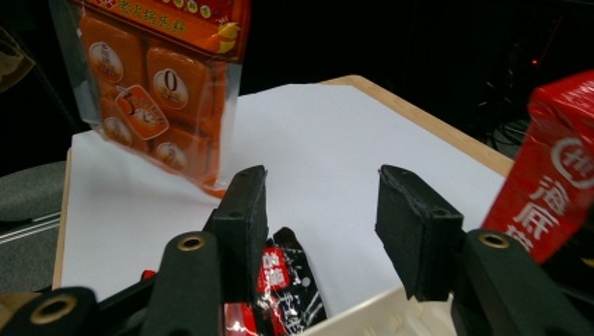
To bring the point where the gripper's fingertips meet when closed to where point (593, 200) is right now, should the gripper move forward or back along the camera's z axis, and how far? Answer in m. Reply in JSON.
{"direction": "forward", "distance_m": 0.035}

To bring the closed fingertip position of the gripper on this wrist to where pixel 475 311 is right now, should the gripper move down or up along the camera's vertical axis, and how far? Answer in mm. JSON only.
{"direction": "down", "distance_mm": 23}

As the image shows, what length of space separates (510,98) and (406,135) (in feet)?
5.39

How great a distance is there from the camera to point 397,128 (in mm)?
493

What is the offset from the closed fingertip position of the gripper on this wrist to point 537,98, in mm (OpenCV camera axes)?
(118, -45, 46)

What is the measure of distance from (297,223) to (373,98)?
0.36 metres

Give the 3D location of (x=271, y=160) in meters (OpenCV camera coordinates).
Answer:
(-0.035, -0.013, 0.431)

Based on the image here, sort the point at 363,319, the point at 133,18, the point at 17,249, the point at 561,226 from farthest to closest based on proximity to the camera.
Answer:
the point at 17,249
the point at 133,18
the point at 363,319
the point at 561,226

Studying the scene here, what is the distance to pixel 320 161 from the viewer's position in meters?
0.43

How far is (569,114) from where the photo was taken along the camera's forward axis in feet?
0.47

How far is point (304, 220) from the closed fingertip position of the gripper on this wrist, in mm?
237

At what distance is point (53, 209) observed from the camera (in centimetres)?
129.0

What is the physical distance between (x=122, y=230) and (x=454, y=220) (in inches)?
13.92

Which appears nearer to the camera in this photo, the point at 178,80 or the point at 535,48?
the point at 178,80

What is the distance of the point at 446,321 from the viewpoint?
0.716 ft

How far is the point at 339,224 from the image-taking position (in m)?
0.34

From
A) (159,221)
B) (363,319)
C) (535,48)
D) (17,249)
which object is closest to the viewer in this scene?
(363,319)

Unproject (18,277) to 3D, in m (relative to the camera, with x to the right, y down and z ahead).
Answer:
(-0.962, 0.378, 1.050)

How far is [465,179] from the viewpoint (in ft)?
1.29

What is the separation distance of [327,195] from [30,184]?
1636mm

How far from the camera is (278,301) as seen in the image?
26.0cm

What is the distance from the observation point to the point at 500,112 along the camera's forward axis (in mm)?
1700

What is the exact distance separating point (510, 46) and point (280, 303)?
5.863ft

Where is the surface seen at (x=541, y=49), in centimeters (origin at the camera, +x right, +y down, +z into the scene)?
(132.4, -64.5, 162.6)

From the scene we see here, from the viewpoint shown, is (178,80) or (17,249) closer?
(178,80)

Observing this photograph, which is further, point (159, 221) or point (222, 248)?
point (159, 221)

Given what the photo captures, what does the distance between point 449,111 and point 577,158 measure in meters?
1.63
